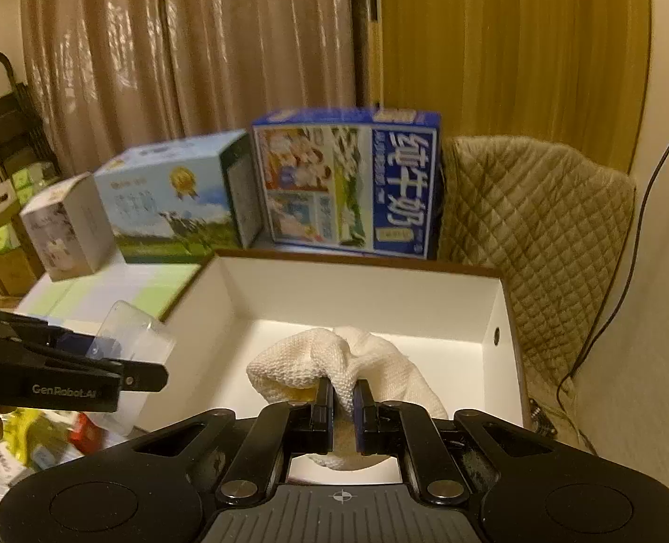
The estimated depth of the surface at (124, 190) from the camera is 52.9 centimetres.
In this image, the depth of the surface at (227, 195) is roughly 52.2 centimetres.
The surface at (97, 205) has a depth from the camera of 63.0 centimetres.
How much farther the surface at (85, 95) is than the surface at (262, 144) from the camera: 74.6 centimetres.
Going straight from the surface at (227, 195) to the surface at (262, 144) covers 9.7 centimetres.
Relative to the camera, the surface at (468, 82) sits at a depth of 48.3 centimetres.
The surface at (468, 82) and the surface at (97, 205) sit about 75.5 centimetres from each other.
